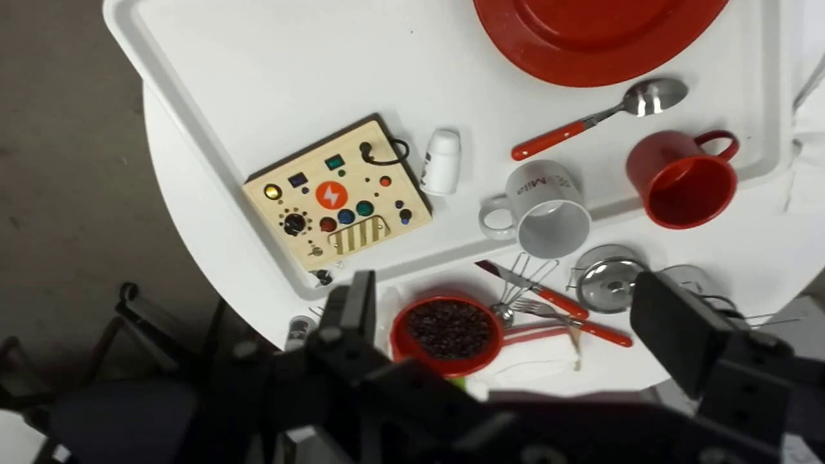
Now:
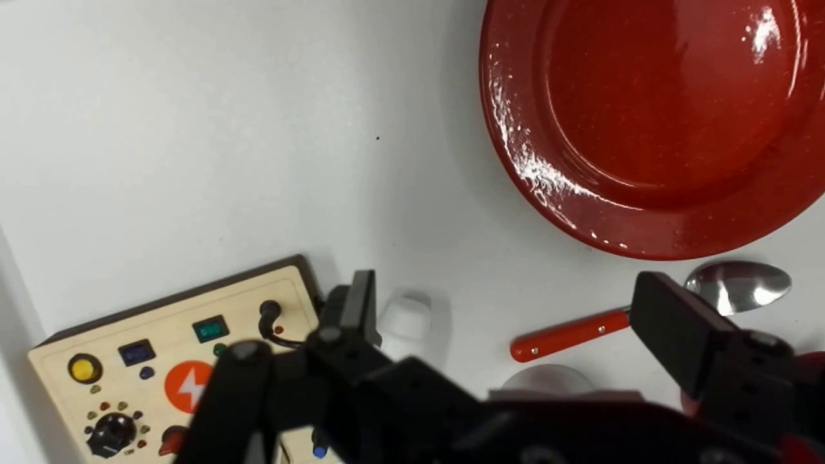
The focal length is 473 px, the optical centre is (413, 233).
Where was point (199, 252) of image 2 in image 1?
[318, 119]
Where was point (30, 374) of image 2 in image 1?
[245, 198]
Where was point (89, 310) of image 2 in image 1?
[264, 160]
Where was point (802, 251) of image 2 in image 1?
[703, 65]
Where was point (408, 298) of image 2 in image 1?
[444, 131]
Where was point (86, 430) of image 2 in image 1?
[280, 224]
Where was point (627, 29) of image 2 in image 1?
out of view
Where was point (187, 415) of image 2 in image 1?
[330, 210]
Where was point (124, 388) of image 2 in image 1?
[295, 200]
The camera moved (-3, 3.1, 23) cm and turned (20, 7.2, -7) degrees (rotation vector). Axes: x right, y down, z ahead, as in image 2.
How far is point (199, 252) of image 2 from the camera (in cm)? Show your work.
Match in image 1: (318, 119)
Lens distortion: small
Corrected for the turn = (318, 119) rotated by (-20, -7.2, 7) degrees = (262, 271)
Shift in x = 262 - 199 = 63 px
Pixels from centre = 262 - 413 = -151 px
Depth = (focal length · move right - pixels from centre · move ahead) / shift = (473 · (-3) - (-151) · 23) / 63 = (-1419 - (-3473)) / 63 = 2054 / 63 = 32.6 cm
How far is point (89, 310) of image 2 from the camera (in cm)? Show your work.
Match in image 1: (264, 160)
Lens distortion: small
Corrected for the turn = (264, 160) rotated by (-20, -7.2, 7) degrees = (195, 305)
Shift in x = 195 - 89 = 106 px
Pixels from centre = 195 - 413 = -218 px
Depth = (focal length · move right - pixels from centre · move ahead) / shift = (473 · (-3) - (-218) · 23) / 106 = (-1419 - (-5014)) / 106 = 3595 / 106 = 33.9 cm
